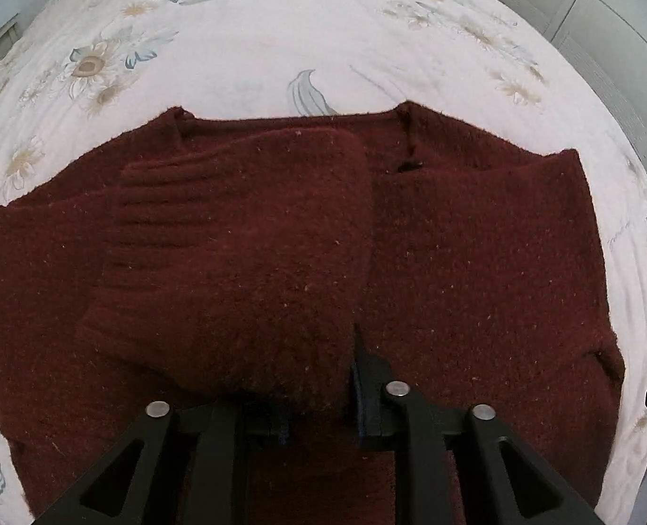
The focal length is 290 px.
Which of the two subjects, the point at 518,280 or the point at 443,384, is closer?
the point at 443,384

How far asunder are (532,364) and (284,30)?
0.341m

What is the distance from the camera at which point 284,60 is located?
19.8cm

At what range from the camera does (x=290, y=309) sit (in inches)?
3.16

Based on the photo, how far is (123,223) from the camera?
12.0cm

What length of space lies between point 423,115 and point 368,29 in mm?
159

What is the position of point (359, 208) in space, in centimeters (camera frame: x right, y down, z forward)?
(1.5, -2.2, 11.7)

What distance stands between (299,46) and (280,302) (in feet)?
0.796

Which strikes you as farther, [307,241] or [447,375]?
[447,375]

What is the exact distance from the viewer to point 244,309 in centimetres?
7.9

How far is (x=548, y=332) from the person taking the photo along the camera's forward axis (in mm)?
131

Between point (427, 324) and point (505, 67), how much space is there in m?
0.356

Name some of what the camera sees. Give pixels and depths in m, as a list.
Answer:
- flowered bedspread [246,57]: 0.197 m
- dark red knitted sweater [482,246]: 0.143 m

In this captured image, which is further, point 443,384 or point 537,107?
point 537,107

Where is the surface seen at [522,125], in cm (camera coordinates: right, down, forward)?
(19.4, -13.2, 21.0)

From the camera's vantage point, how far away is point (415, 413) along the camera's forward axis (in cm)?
6.5

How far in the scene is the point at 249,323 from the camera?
7.8cm

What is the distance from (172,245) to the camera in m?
0.118
